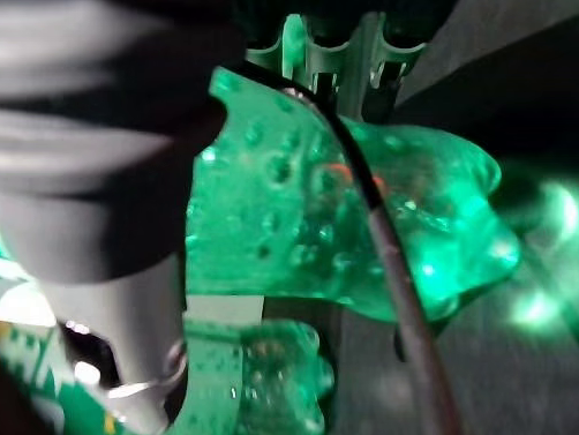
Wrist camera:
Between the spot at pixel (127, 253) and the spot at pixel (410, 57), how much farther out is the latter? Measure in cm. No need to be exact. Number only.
6
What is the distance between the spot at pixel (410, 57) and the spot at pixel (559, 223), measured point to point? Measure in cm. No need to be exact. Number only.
8
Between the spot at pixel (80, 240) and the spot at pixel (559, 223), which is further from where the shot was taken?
spot at pixel (559, 223)
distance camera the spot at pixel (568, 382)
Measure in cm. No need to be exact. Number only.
13
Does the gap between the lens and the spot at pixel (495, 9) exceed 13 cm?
yep
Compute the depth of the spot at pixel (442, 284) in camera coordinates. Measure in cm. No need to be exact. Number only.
13
